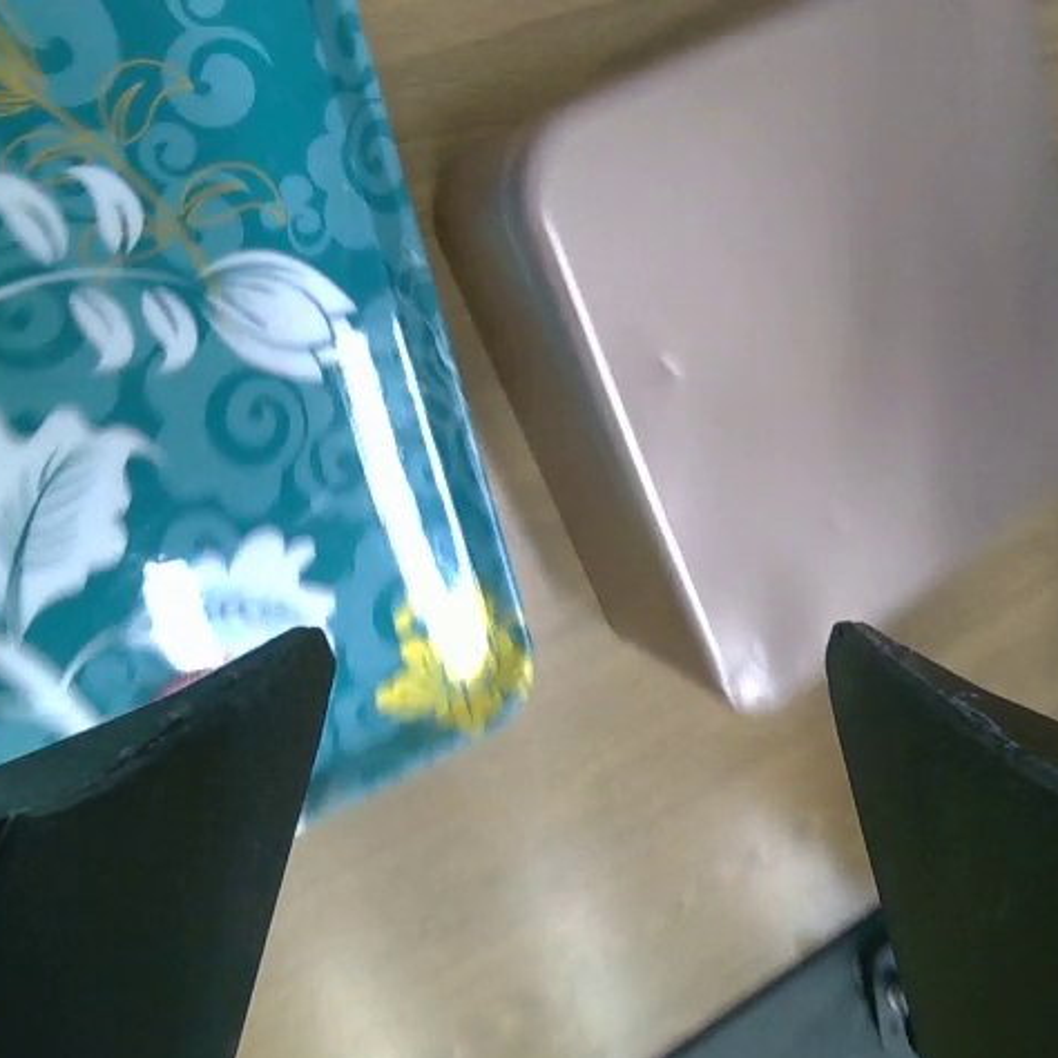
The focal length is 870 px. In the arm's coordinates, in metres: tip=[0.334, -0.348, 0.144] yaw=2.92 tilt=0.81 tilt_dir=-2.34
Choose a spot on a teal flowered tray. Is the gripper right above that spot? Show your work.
Teal flowered tray: pixel (168, 436)
Going straight down, the gripper lands at: (371, 521)
Gap right in the picture ≈ -0.052 m
Gap up in the picture ≈ 0.028 m
Picture right, in the arm's axes = (cos(yaw), sin(yaw)) = (cos(2.92), sin(2.92)) = (-0.976, 0.220)
Picture up, in the arm's axes = (-sin(yaw), cos(yaw)) = (-0.220, -0.976)
Move = gap right × picture right + gap up × picture up = -0.052 × (-0.976, 0.220) + 0.028 × (-0.220, -0.976) = (0.045, -0.039) m
Goal = tip + move = (0.334, -0.348) + (0.045, -0.039) = (0.379, -0.387) m
Length of the move = √(0.045² + (-0.039)²) = 0.060 m
Lined up (within 0.02 m)? 0.060 ≥ 0.02, so no
